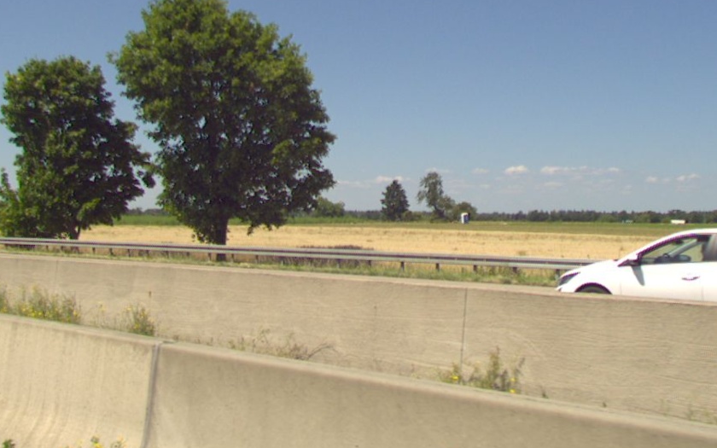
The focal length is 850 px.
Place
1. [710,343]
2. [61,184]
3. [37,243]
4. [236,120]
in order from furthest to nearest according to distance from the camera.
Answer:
[37,243] → [61,184] → [236,120] → [710,343]

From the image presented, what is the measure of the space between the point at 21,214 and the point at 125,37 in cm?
1795

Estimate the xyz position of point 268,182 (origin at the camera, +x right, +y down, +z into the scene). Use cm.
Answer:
(-459, -208, 4265)

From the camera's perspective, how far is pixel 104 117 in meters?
45.3

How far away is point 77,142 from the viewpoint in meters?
43.8

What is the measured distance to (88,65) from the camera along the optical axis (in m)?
45.3

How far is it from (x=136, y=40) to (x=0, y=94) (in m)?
13.0

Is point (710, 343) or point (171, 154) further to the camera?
point (171, 154)

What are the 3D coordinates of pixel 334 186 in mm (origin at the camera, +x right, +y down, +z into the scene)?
(-1209, -1764, 40363)

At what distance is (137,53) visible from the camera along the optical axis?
3547cm

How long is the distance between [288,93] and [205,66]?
3.64m

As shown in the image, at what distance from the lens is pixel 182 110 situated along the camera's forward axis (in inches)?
1393

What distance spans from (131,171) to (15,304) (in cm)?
3873

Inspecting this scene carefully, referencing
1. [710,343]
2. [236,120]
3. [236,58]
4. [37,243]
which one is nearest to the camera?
[710,343]

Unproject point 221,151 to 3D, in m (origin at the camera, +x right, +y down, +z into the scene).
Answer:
(-5.75, -2.97, 35.22)

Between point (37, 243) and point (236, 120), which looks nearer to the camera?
point (236, 120)

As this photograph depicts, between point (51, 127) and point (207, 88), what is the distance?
12.2 m

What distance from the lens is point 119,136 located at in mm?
45895

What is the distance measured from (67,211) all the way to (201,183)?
37.4ft

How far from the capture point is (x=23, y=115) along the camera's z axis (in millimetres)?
44565

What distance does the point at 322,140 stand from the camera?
126 ft

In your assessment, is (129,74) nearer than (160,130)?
Yes

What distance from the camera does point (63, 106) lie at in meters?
47.2
